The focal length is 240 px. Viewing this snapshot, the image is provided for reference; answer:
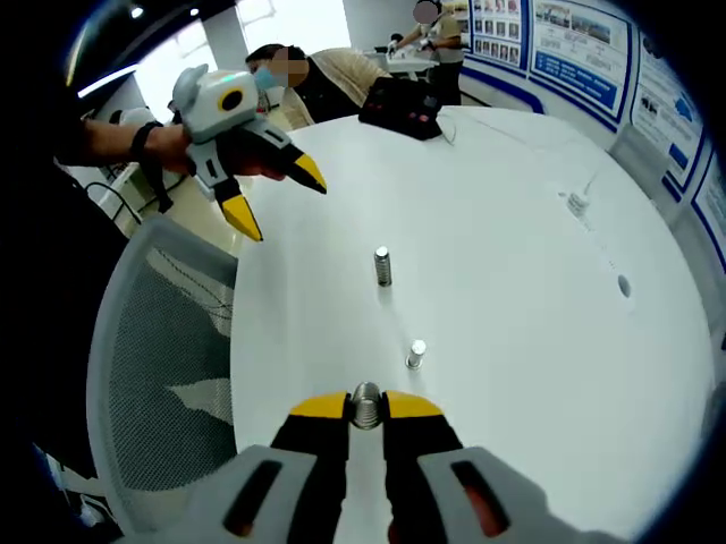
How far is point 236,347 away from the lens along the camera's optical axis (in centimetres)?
25.4

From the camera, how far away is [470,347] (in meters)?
0.225

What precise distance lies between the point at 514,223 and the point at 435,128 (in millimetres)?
297

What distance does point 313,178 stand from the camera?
0.729ft

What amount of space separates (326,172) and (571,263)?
448mm

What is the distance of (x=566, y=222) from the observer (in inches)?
11.53

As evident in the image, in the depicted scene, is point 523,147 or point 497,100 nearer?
point 523,147

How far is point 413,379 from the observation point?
217 mm

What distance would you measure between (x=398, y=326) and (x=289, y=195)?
30.3 cm

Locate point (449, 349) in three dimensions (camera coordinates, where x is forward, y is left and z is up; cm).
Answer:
(22.7, -8.4, -7.1)

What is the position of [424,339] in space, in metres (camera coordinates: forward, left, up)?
(0.236, -0.059, -0.061)

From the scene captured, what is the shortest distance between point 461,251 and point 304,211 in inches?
9.64

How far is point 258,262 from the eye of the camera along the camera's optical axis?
31.9 centimetres

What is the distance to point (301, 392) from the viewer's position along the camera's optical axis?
22.0 cm

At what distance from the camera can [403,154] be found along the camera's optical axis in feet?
1.383

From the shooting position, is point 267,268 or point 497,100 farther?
point 497,100

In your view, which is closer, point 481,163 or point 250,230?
point 250,230
